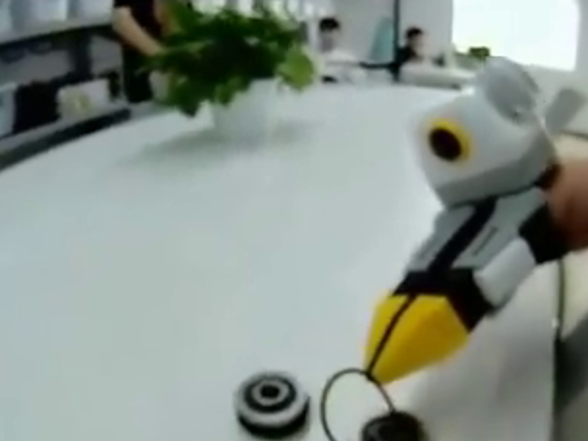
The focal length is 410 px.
* **farther one between the green plant at pixel (225,55) and the spot at pixel (333,356):** green plant at pixel (225,55)
* **the spot at pixel (211,66) depth estimate (mm):** 756
* **the spot at pixel (358,186) depth (mm):** 572
* **Distance (the green plant at pixel (225,55), the spot at pixel (333,356)) (mm):** 643
* **closest to lens, the spot at pixel (372,258) or the spot at pixel (389,89):** spot at pixel (372,258)
* **the spot at pixel (202,233) depth (mm):** 461
